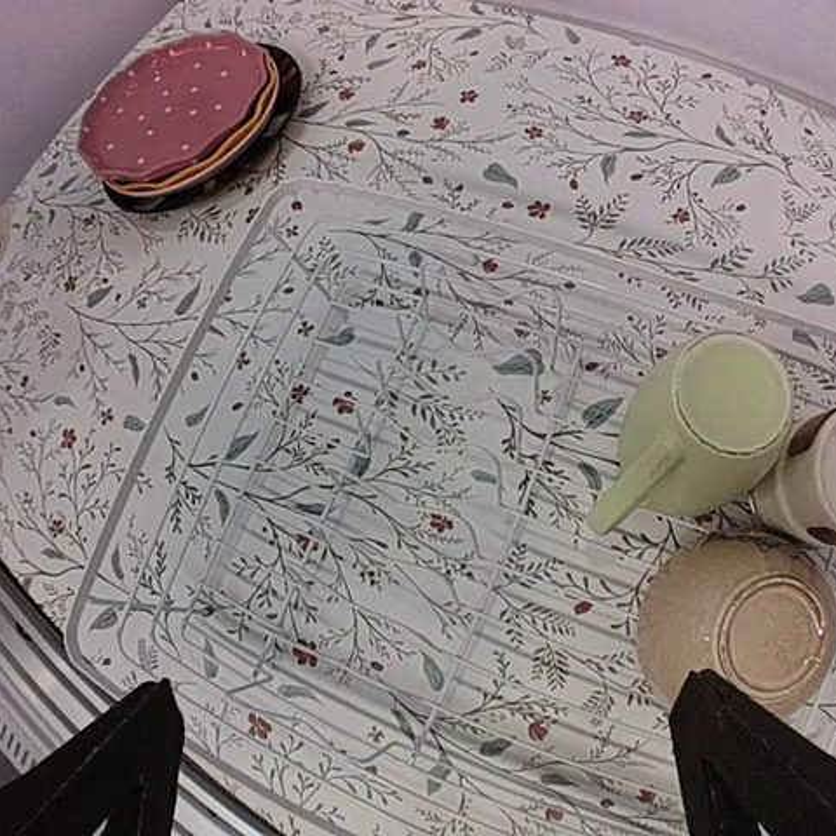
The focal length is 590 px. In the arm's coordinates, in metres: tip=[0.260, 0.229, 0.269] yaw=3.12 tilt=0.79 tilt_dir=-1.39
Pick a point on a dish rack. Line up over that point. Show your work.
Dish rack: pixel (229, 300)
Spot straight below the gripper: (515, 637)
Gap right in the picture ≈ -0.206 m
Gap up in the picture ≈ 0.254 m
Picture right, in the arm's axes = (cos(yaw), sin(yaw)) = (cos(3.12), sin(3.12)) = (-1.000, 0.022)
Picture up, in the arm's axes = (-sin(yaw), cos(yaw)) = (-0.022, -1.000)
Move = gap right × picture right + gap up × picture up = -0.206 × (-1.000, 0.022) + 0.254 × (-0.022, -1.000) = (0.200, -0.259) m
New position = tip + move = (0.260, 0.229) + (0.200, -0.259) = (0.460, -0.030) m
Length of the move = √(0.200² + (-0.259)²) = 0.327 m
Already lined up (within 0.02 m)? 0.327 ≥ 0.02, so no
